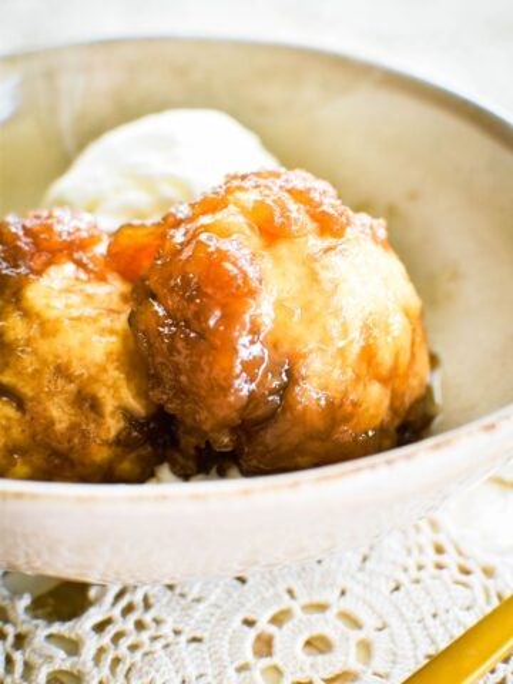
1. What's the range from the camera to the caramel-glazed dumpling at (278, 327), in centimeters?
22.1 cm
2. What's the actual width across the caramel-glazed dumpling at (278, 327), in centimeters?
5.4 cm
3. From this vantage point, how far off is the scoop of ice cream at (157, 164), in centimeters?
29.2 cm
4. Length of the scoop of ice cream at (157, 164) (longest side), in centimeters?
5.1 cm
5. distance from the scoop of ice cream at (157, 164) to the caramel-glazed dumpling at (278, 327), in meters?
0.085 m
